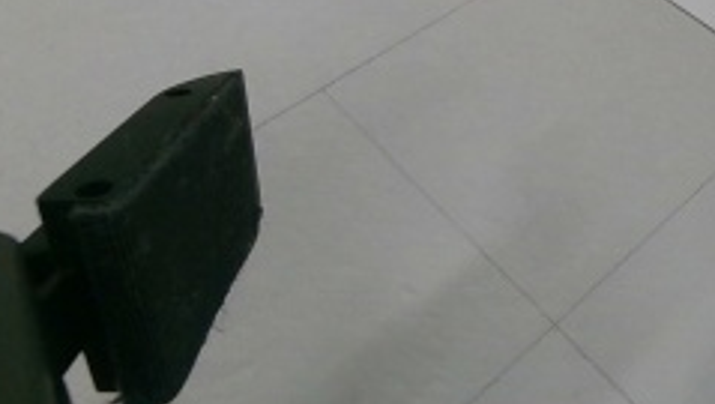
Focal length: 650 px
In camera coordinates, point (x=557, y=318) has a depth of 147 mm.
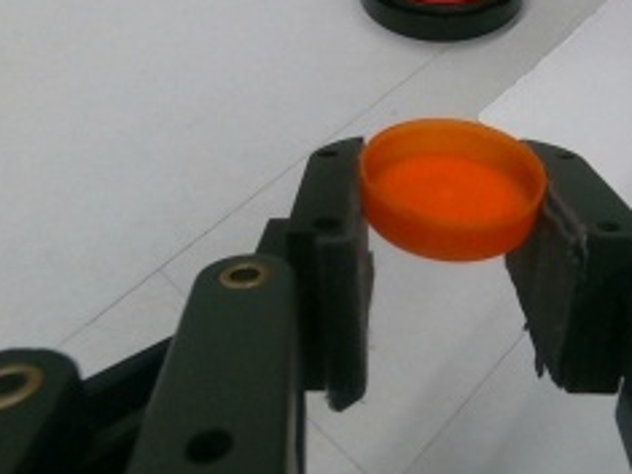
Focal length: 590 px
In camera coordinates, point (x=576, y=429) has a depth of 136 mm.
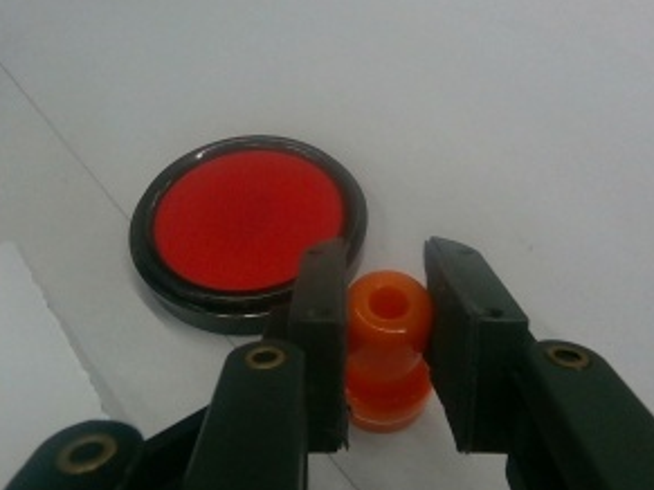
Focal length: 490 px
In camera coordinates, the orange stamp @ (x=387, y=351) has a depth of 83 mm.
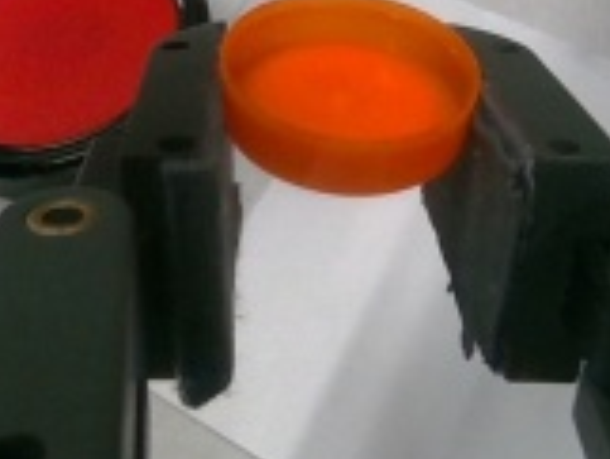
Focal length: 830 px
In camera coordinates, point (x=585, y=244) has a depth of 70 mm.
